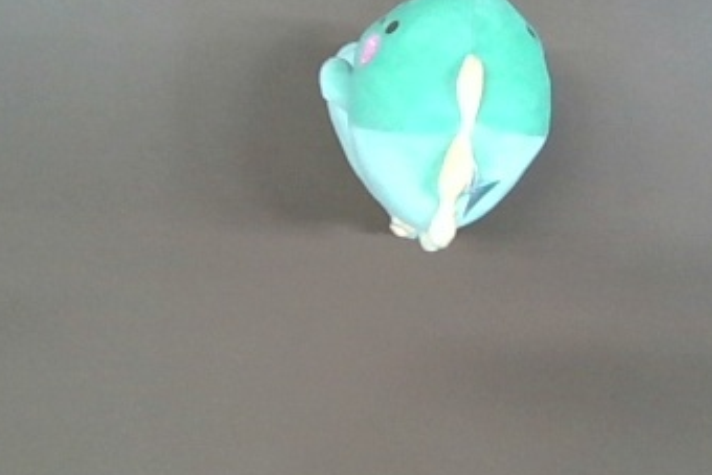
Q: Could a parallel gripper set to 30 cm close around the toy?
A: yes
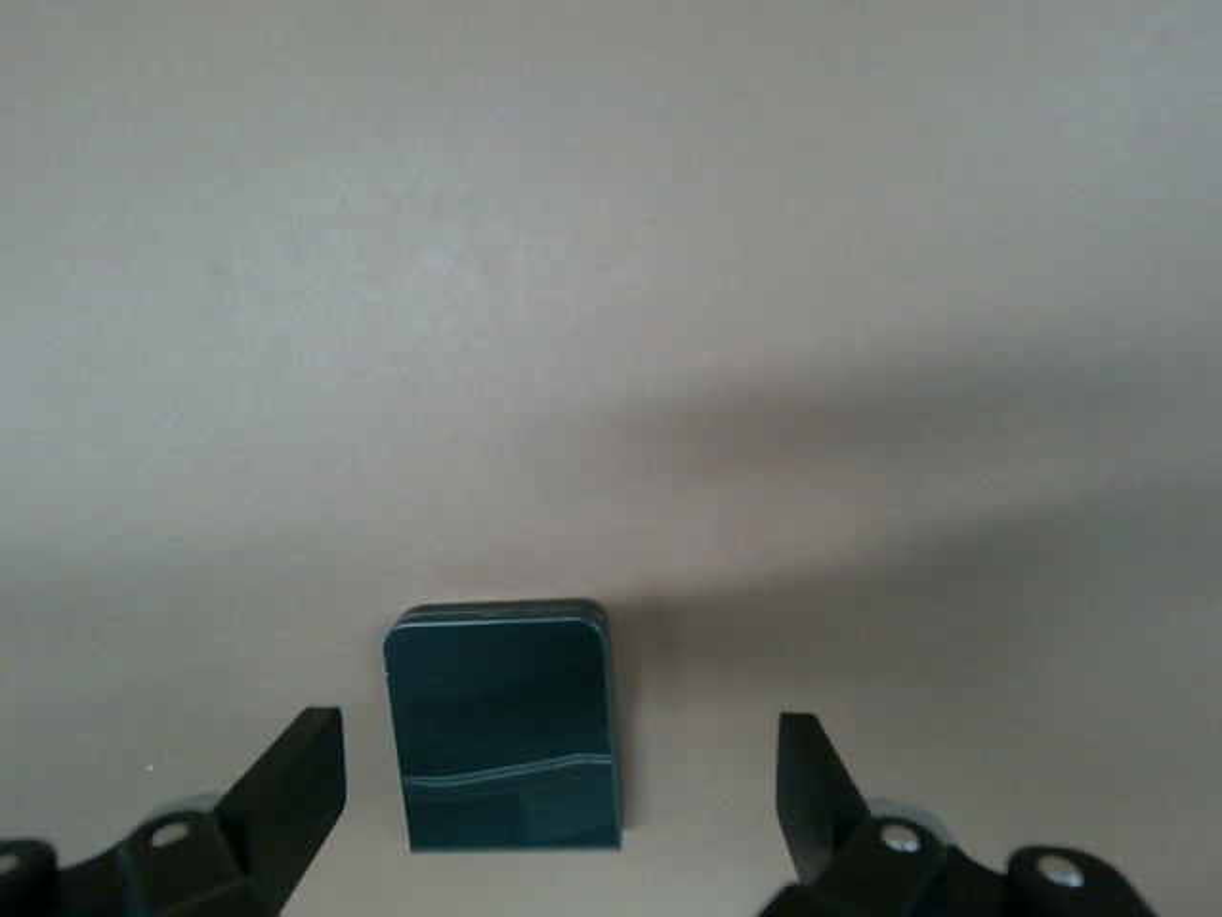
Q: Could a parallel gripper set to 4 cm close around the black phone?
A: no
